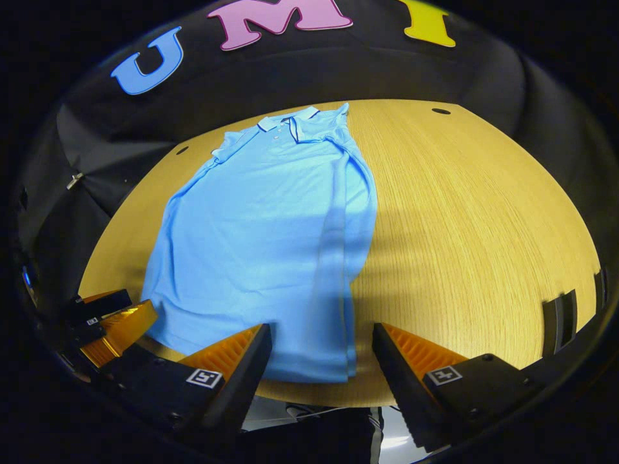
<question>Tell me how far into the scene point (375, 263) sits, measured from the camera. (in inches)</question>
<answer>6.6 in</answer>
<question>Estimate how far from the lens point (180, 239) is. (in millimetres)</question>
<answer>248 mm</answer>
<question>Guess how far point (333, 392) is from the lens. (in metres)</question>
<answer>0.107 m</answer>
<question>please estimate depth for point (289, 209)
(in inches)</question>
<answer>9.2 in</answer>
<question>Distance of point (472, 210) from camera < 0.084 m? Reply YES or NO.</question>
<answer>NO</answer>
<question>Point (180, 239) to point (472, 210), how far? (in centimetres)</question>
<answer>37.0 cm</answer>
